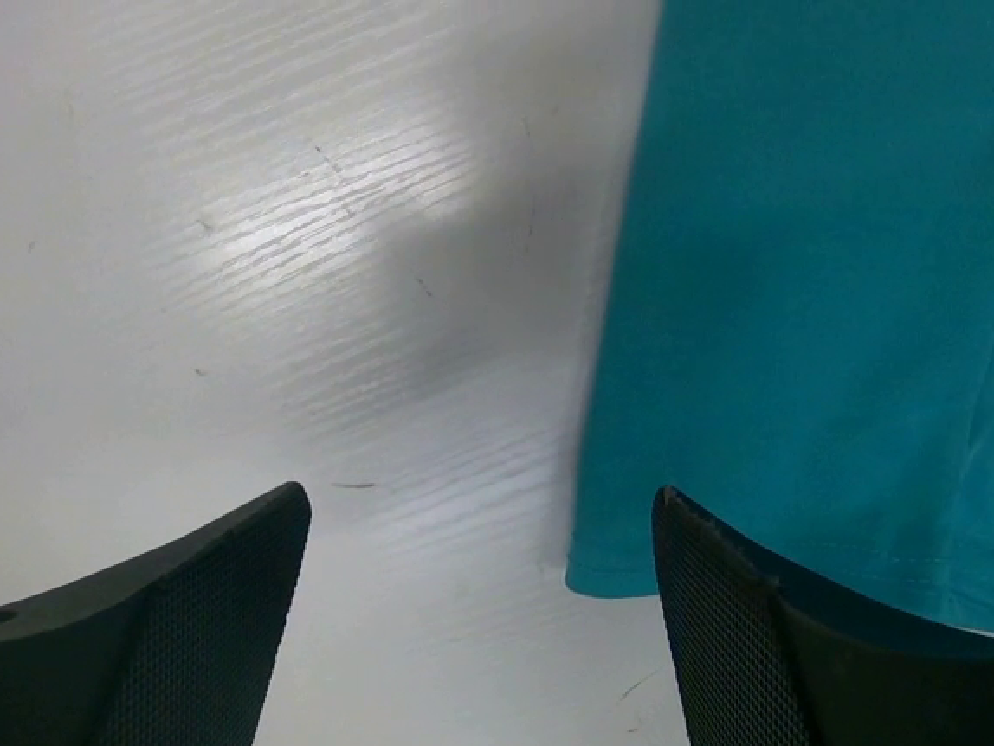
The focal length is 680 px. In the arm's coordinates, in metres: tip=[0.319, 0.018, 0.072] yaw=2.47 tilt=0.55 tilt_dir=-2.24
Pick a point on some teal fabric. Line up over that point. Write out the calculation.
Teal fabric: at (826, 359)
Where the gripper would land: (484, 410)
Offset right in the image ~ 0.101 m
Offset up in the image ~ 0.018 m
Image right, in the arm's axes = (cos(yaw), sin(yaw)) = (cos(2.47), sin(2.47)) = (-0.783, 0.622)
Image up, in the arm's axes = (-sin(yaw), cos(yaw)) = (-0.622, -0.783)
Move = offset right * image right + offset up * image up = 0.101 * (-0.783, 0.622) + 0.018 * (-0.622, -0.783) = (-0.090, 0.049) m
Target = tip + move = (0.319, 0.018) + (-0.090, 0.049) = (0.229, 0.067) m
Length of the move = sqrt((-0.090)**2 + 0.049**2) = 0.102 m
Lined up already (within 0.02 m)? 0.102 >= 0.02, so no
